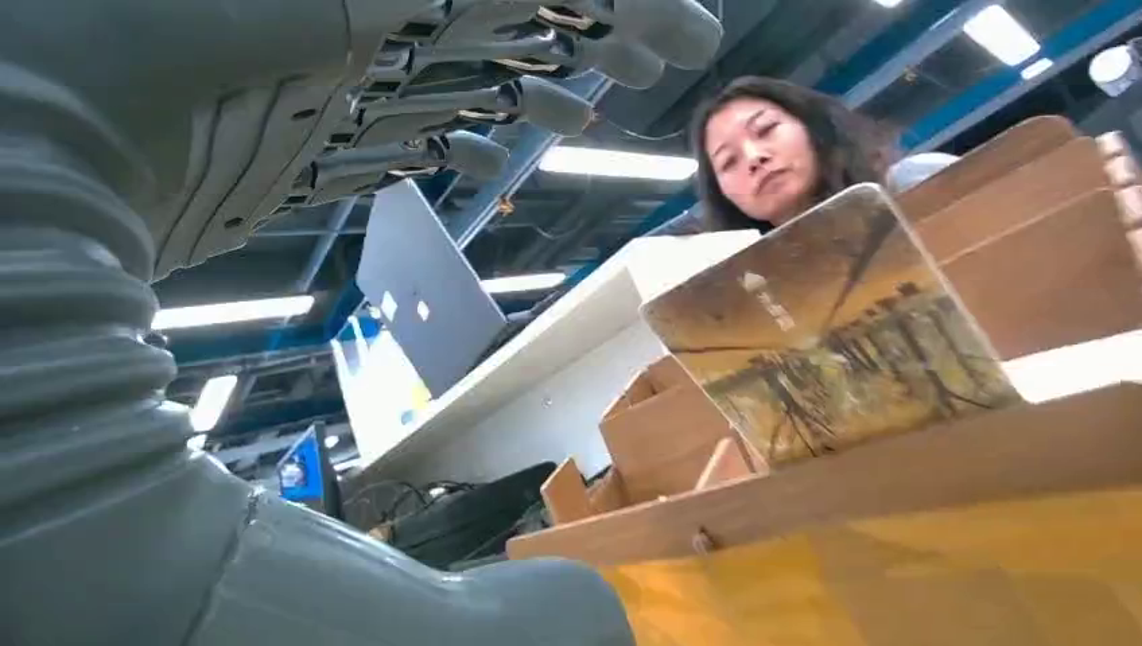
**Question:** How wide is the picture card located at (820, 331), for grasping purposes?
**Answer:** 5 centimeters

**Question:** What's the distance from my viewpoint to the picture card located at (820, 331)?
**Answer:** 11 centimeters

